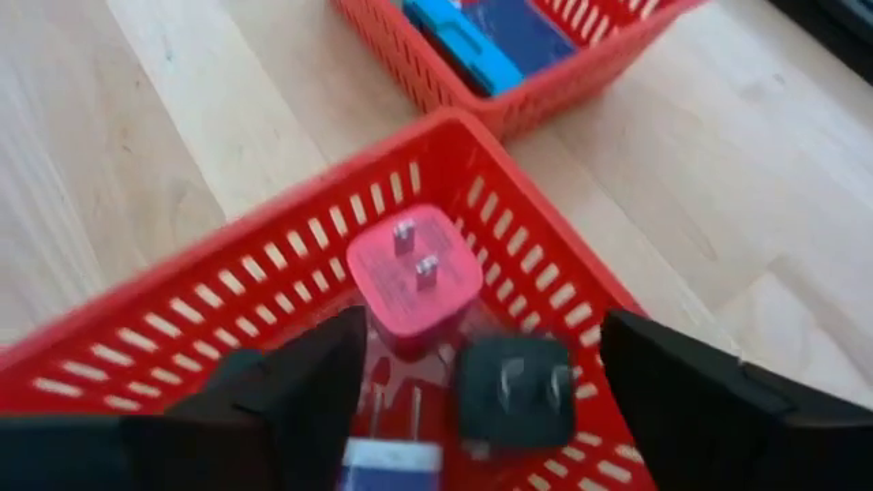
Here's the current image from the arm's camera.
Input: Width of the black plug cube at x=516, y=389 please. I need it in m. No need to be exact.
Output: Close to 0.03 meters.
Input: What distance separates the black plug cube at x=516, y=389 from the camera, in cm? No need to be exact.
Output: It's about 12 centimeters away.
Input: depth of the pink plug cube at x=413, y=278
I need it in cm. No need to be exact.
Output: About 13 centimeters.
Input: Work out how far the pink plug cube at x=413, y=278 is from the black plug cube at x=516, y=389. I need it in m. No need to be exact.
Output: I get 0.04 meters.
